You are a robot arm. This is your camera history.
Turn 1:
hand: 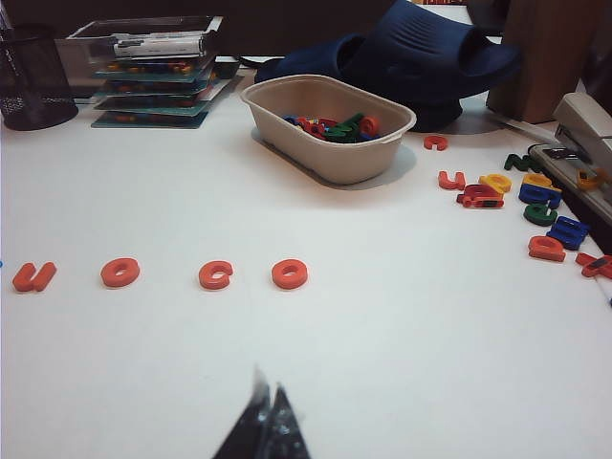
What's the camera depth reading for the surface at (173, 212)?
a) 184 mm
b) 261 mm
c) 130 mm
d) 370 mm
d

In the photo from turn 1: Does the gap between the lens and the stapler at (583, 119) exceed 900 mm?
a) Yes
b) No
b

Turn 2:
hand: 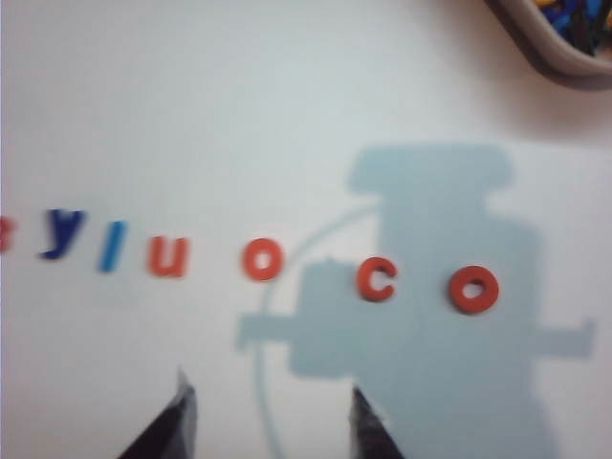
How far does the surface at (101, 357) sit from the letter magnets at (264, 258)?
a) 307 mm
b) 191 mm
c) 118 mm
c

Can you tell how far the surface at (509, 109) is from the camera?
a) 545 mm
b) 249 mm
b

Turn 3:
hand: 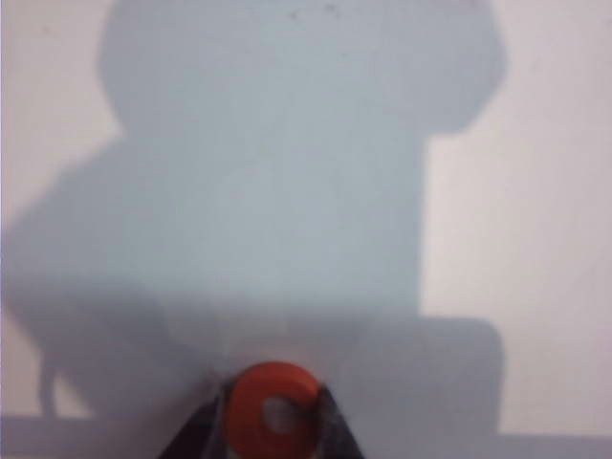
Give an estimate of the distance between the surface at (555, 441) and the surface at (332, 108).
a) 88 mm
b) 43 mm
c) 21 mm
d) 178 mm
a

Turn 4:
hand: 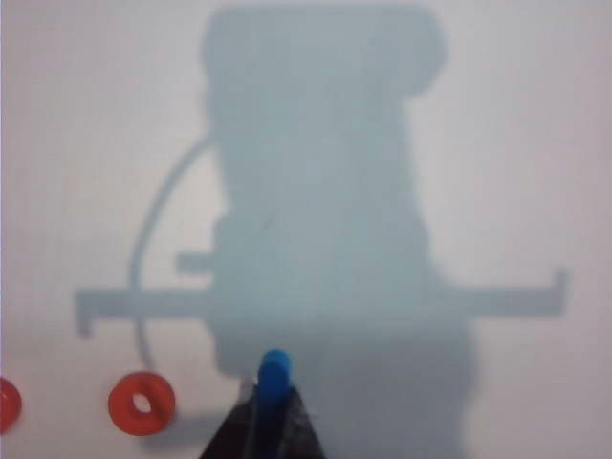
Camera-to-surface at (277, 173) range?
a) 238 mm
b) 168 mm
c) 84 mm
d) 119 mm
b

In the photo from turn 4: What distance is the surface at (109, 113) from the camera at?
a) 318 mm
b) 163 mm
b

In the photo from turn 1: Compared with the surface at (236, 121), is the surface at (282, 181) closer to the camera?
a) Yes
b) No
a

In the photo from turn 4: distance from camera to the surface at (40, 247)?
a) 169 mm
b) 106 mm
a

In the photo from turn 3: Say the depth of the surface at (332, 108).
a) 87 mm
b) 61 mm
a

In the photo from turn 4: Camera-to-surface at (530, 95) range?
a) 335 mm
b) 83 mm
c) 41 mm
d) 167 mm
d

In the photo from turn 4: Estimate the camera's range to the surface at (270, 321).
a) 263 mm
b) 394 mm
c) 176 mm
c

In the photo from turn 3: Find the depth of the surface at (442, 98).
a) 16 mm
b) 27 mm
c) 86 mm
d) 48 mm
c

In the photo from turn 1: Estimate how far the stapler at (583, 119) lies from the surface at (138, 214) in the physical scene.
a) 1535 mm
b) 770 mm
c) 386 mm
c

